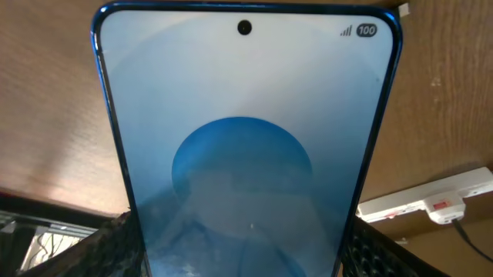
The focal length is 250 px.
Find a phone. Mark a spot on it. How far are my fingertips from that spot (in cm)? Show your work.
Where the fingertips would meet: pixel (244, 227), depth ≈ 9.5 cm
Phone: pixel (247, 84), depth ≈ 6.5 cm
Ahead = object depth − fingertip depth = 6.5 − 9.5 = -3.0 cm
Right of the fingertips ≈ 0.1 cm
Down from the fingertips ≈ -4.8 cm
Straight-line distance = √(ahead² + right² + down²) = √((-3.0)² + 0.1² + (-4.8)²) = 5.7 cm
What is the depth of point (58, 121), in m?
0.226
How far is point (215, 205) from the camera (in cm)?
8.1
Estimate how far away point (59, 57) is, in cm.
17.7
